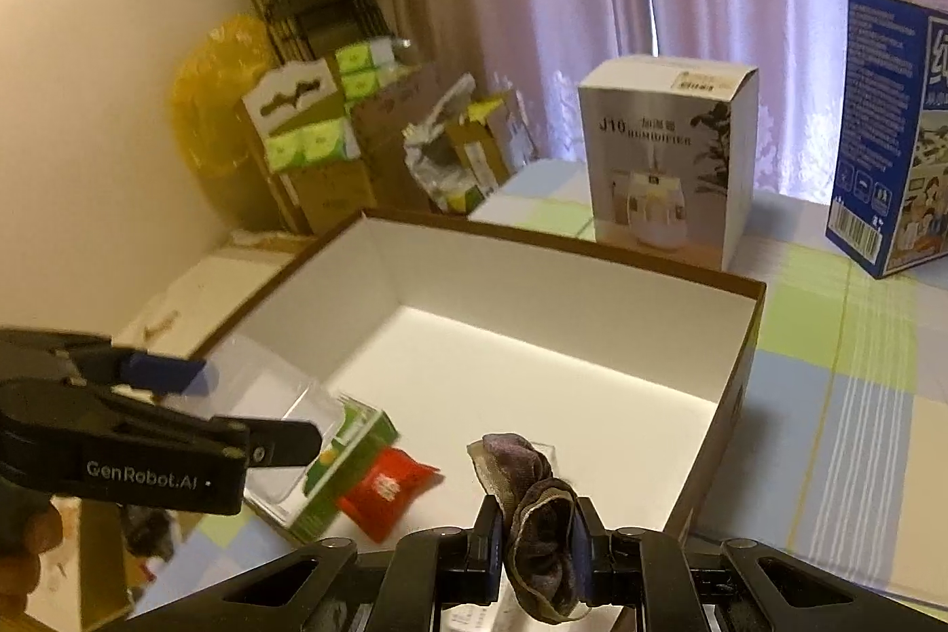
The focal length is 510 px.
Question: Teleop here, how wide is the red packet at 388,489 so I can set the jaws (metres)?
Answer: Somewhere near 0.035m.

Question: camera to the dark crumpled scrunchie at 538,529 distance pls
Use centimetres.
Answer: Somewhere near 12.0cm.

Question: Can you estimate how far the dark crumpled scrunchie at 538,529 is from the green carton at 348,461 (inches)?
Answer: ~9.7in

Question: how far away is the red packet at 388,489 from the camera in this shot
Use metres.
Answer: Approximately 0.316m.

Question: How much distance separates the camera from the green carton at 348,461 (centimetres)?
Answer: It's about 33.0cm away.

